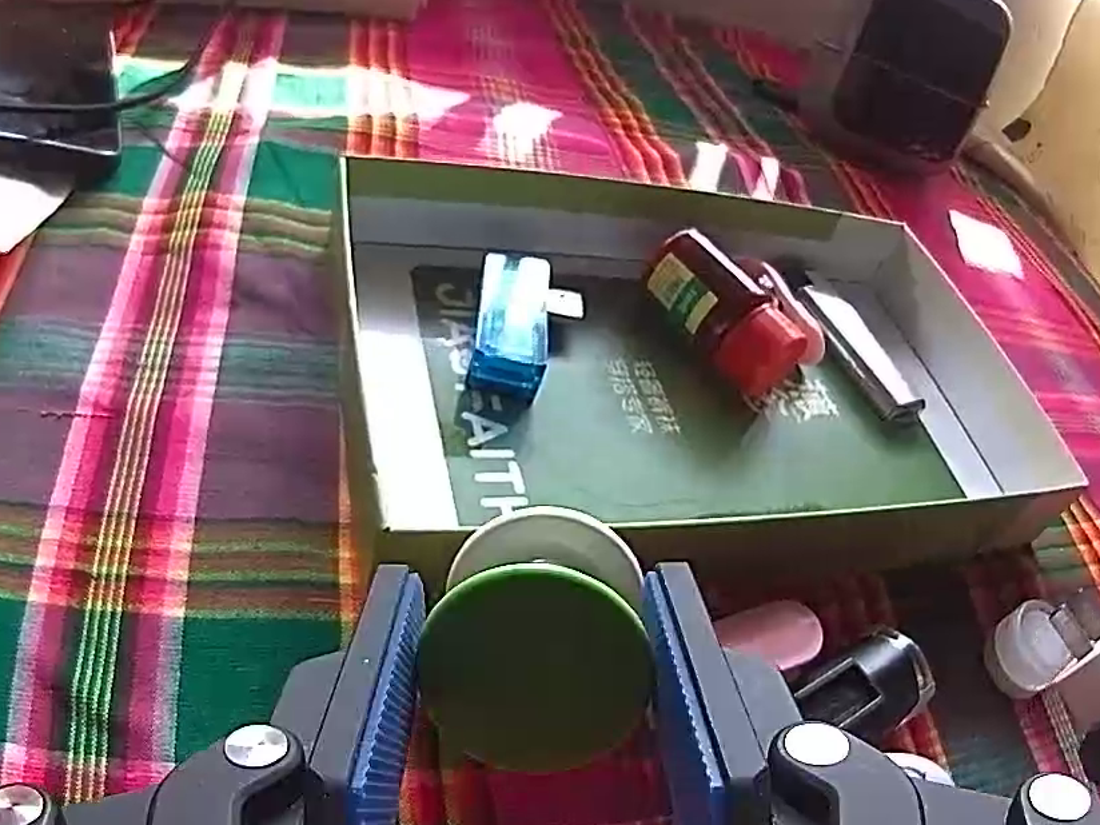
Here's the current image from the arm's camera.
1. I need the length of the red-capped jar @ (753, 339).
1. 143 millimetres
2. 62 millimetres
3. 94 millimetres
2
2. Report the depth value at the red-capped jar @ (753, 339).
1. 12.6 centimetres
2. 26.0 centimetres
2
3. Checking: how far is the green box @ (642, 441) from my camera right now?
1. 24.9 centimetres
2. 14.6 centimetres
1
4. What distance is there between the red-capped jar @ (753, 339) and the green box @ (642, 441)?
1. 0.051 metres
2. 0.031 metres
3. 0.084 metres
1
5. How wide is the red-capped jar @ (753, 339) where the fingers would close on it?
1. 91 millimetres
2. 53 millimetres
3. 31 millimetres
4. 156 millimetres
3
